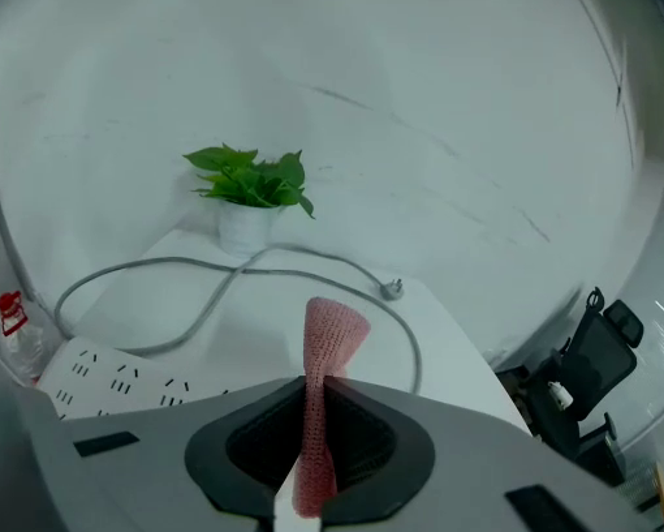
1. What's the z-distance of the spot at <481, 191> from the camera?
It's about 43.5 cm away.
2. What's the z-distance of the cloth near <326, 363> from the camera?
It's about 9.9 cm away.
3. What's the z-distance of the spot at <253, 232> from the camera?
It's about 30.4 cm away.
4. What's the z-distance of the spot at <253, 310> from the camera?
It's about 23.7 cm away.
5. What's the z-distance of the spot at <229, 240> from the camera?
It's about 30.8 cm away.
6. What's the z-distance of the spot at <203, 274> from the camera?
It's about 25.9 cm away.
